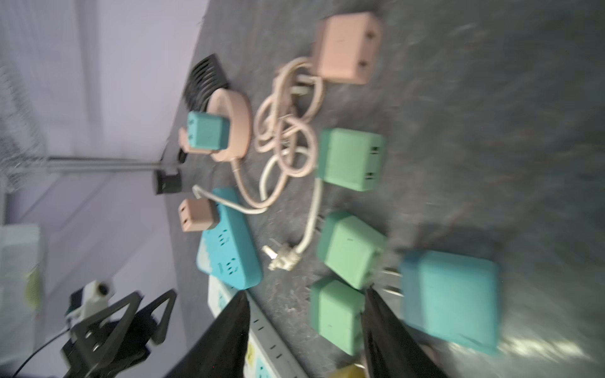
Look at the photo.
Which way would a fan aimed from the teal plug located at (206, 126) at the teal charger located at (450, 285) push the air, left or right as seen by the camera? right
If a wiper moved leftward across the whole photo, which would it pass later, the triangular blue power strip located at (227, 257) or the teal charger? the triangular blue power strip
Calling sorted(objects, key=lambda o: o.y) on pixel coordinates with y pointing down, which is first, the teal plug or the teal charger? the teal plug
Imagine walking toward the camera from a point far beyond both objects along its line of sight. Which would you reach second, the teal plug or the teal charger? the teal charger
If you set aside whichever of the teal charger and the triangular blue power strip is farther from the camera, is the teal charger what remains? yes
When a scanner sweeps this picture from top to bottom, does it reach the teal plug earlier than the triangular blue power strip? yes
